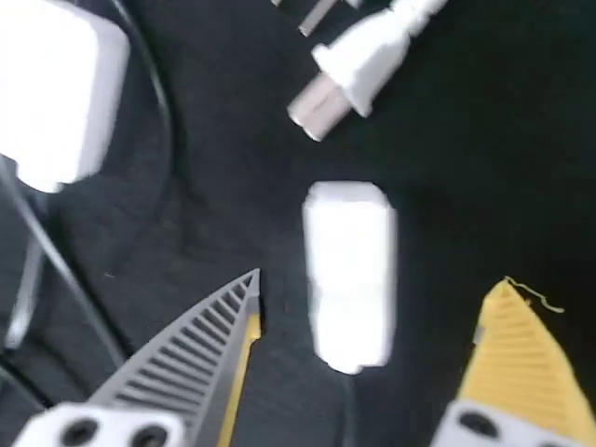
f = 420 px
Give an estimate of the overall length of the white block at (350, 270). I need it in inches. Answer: It's 2.8 inches long.
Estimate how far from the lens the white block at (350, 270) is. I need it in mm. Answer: It's about 143 millimetres away.
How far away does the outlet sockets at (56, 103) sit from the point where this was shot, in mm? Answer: It's roughly 137 millimetres from the lens.
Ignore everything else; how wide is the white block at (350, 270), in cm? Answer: Approximately 3.1 centimetres.
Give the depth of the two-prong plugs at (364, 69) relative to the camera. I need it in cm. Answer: 13.6 centimetres or so.
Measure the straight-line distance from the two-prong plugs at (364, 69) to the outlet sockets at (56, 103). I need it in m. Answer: 0.101 metres
